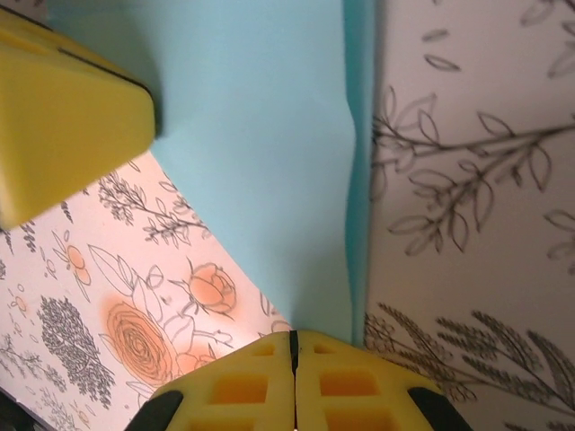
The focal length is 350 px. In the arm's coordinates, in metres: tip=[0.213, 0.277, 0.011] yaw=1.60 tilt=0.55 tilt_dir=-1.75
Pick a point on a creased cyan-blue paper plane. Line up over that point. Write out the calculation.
Creased cyan-blue paper plane: at (244, 76)
Going straight down, the gripper lands at: (297, 344)
Gap right in the image ≈ -0.011 m
Gap up in the image ≈ 0.068 m
Image right, in the arm's axes = (cos(yaw), sin(yaw)) = (cos(1.60), sin(1.60)) = (-0.029, 1.000)
Image up, in the arm's axes = (-sin(yaw), cos(yaw)) = (-1.000, -0.029)
Move = gap right * image right + gap up * image up = -0.011 * (-0.029, 1.000) + 0.068 * (-1.000, -0.029) = (-0.068, -0.013) m
Goal = tip + move = (0.213, 0.277) + (-0.068, -0.013) = (0.145, 0.264) m
Length of the move = sqrt((-0.068)^2 + (-0.013)^2) = 0.069 m
Lined up before the move (within 0.02 m)? 0.069 >= 0.02, so no
